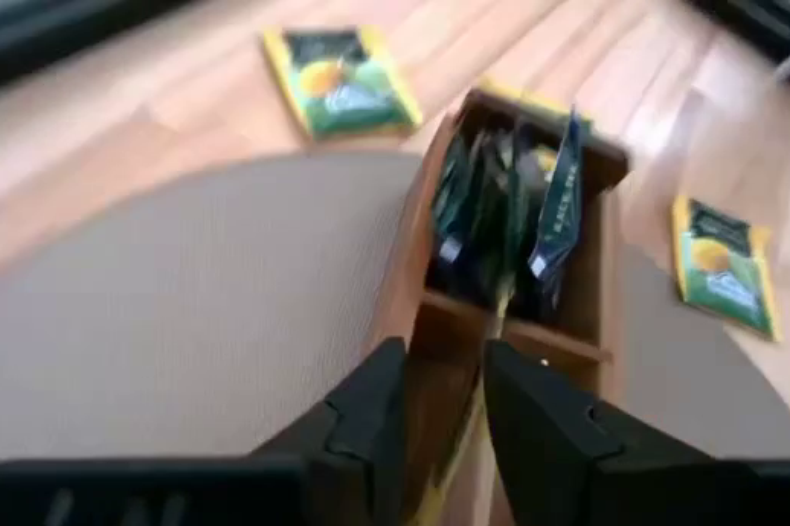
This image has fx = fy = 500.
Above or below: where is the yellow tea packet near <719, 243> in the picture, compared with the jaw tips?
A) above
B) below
A
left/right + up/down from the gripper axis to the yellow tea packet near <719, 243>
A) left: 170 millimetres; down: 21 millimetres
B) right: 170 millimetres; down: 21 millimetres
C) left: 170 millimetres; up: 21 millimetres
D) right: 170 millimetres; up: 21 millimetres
B
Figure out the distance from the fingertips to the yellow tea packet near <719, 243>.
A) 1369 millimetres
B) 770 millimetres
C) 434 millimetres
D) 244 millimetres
D
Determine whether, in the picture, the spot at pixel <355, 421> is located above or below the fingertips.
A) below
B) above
A
